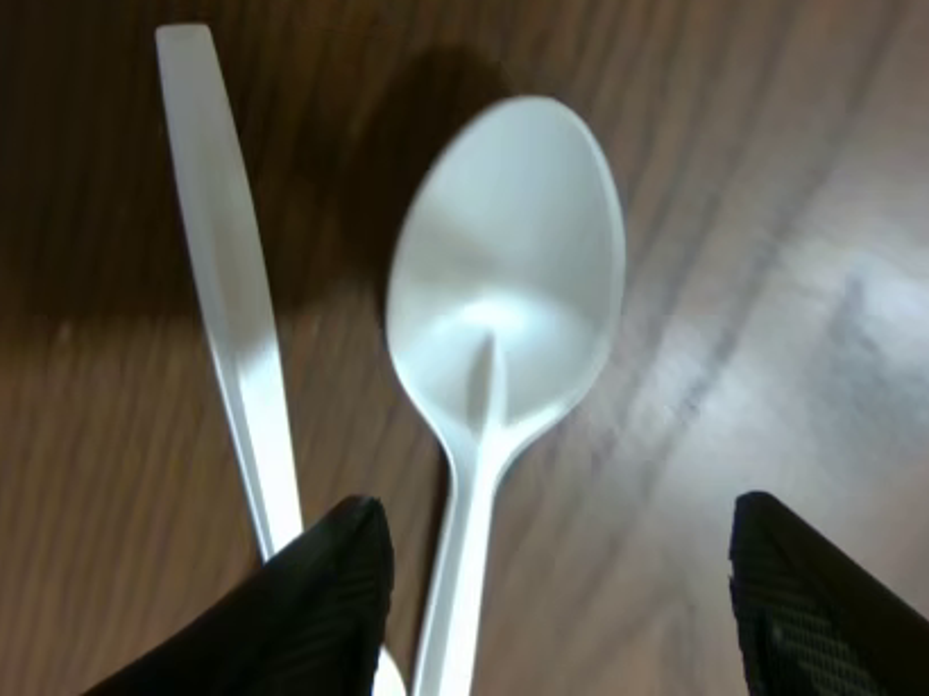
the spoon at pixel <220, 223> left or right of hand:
Left
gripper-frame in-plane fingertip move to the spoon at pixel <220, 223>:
Left by 5.5 cm and up by 2.9 cm
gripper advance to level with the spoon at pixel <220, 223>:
4.4 cm
